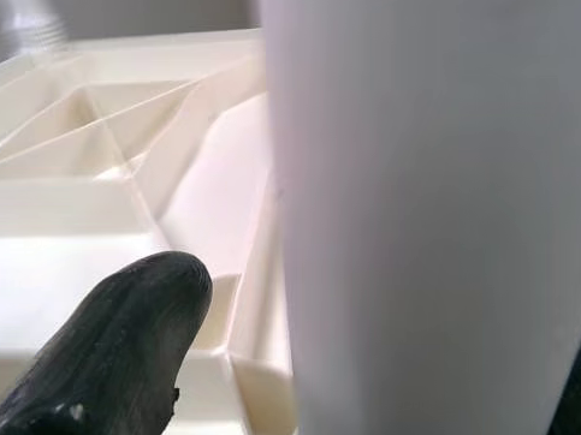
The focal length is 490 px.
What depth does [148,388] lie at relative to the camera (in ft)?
0.227

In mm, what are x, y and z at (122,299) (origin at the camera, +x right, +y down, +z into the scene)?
(-25, 12, 71)

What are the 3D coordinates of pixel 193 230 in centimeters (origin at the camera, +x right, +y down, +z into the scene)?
(-5.0, 0.7, 24.5)

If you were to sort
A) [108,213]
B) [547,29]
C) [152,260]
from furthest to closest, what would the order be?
[108,213], [152,260], [547,29]

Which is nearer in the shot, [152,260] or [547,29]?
[547,29]

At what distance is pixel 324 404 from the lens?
61 millimetres

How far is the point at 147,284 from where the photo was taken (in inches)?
3.03

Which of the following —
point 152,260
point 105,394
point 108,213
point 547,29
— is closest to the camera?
point 547,29

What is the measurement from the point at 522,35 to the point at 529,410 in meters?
0.046

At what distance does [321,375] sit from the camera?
0.060 meters

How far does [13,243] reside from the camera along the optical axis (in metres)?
0.263

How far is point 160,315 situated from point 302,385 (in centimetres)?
2.5

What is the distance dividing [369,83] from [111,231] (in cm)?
24.0

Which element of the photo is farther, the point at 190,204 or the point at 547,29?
the point at 190,204

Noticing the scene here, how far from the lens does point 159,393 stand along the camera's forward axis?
7.3 cm

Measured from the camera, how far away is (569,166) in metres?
0.042

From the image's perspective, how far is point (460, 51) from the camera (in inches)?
1.50

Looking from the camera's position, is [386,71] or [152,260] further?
[152,260]

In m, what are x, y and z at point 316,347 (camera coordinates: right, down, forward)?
(0.003, 0.016, 0.059)

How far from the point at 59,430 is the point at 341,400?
0.033 m

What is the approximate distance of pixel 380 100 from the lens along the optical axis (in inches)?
1.66
